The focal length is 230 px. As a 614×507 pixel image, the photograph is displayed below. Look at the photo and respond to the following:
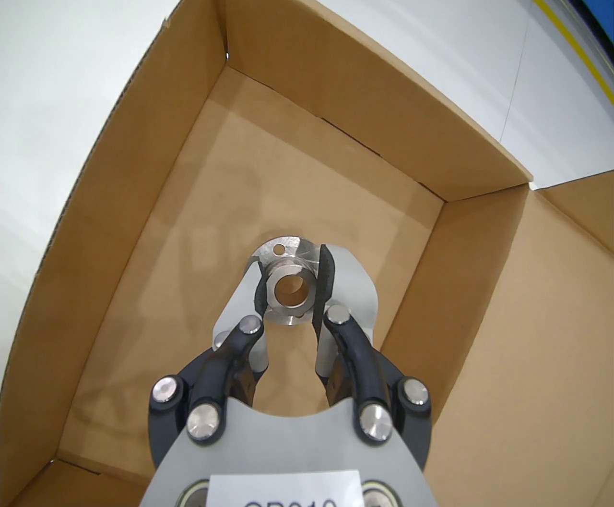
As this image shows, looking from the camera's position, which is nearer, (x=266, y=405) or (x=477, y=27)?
(x=266, y=405)

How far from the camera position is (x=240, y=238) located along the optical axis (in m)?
0.162

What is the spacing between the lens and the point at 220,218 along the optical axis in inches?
6.23

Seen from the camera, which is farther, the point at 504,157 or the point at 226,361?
the point at 504,157

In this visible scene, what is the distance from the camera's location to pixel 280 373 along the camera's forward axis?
17.4cm

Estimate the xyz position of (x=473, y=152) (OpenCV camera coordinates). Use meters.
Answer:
(0.110, -0.061, 0.139)

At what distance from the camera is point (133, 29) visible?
0.465 feet

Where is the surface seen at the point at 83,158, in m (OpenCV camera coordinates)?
(-0.140, -0.060, 0.142)

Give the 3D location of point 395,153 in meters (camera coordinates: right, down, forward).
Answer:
(0.072, -0.073, 0.171)

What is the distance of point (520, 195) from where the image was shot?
140 millimetres

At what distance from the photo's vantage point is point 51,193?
13.9 centimetres

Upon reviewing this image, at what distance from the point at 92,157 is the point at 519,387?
25.7 centimetres

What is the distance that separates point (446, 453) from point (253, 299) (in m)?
0.149

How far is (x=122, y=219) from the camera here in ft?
0.407

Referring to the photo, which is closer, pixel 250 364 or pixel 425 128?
pixel 250 364

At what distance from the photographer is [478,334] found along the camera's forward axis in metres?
0.130

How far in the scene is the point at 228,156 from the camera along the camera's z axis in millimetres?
157

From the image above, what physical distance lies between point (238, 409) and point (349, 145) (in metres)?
0.175

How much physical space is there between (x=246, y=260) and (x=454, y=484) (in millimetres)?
194

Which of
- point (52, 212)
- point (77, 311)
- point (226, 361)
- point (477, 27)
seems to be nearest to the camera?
point (226, 361)

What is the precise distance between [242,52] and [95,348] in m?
0.214

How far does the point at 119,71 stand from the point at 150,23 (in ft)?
0.135

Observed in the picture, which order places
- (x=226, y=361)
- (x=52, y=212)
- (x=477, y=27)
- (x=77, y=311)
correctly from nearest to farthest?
(x=226, y=361)
(x=77, y=311)
(x=52, y=212)
(x=477, y=27)
